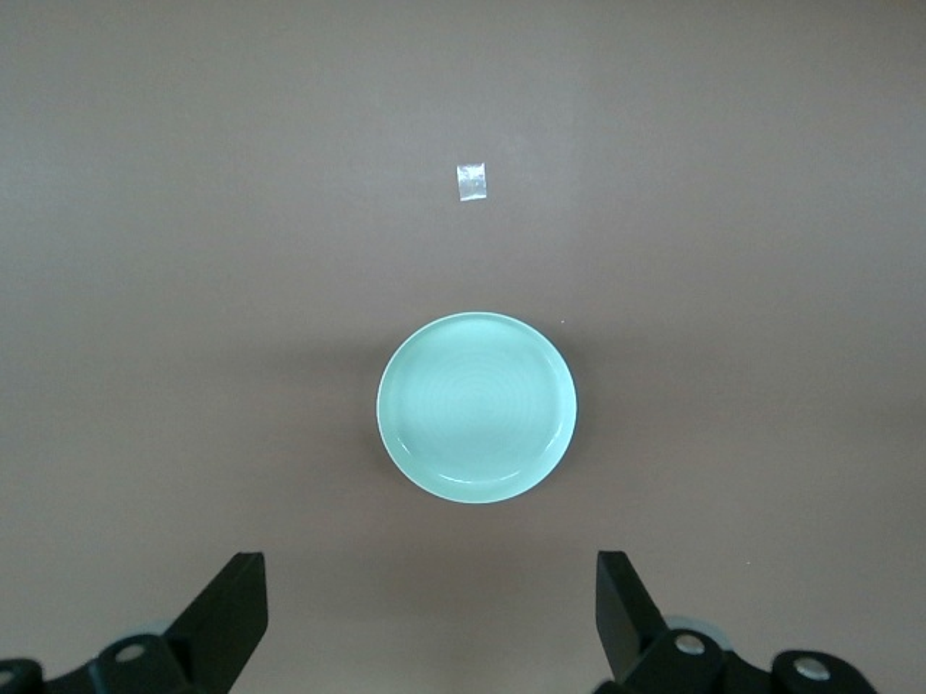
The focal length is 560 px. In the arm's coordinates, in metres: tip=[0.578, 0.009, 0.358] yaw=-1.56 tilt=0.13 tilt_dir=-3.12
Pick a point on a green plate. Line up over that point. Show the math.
Green plate: pixel (478, 391)
Going straight down, the gripper lands at: (455, 334)
Error right in the image: about 0.019 m
Error up in the image: about -0.055 m
Image right, in the arm's axes = (cos(yaw), sin(yaw)) = (cos(-1.56), sin(-1.56)) = (0.011, -1.000)
Image up, in the arm's axes = (-sin(yaw), cos(yaw)) = (1.000, 0.011)
Move = error right * image right + error up * image up = 0.019 * (0.011, -1.000) + (-0.055) * (1.000, 0.011) = (-0.055, -0.020) m
Goal = tip + move = (0.578, 0.009) + (-0.055, -0.020) = (0.523, -0.011) m
Length of the move = sqrt((-0.055)^2 + (-0.020)^2) = 0.059 m
Lined up already (within 0.02 m)? 0.059 >= 0.02, so no
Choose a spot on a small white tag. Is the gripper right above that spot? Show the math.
Small white tag: pixel (470, 174)
Going straight down, the gripper lands at: (455, 334)
Error right in the image: about 0.016 m
Error up in the image: about 0.142 m
Image right, in the arm's axes = (cos(yaw), sin(yaw)) = (cos(-1.56), sin(-1.56)) = (0.011, -1.000)
Image up, in the arm's axes = (-sin(yaw), cos(yaw)) = (1.000, 0.011)
Move = error right * image right + error up * image up = 0.016 * (0.011, -1.000) + 0.142 * (1.000, 0.011) = (0.142, -0.014) m
Goal = tip + move = (0.578, 0.009) + (0.142, -0.014) = (0.720, -0.005) m
Length of the move = sqrt(0.142^2 + (-0.014)^2) = 0.143 m
Lined up (within 0.02 m)? 0.143 >= 0.02, so no
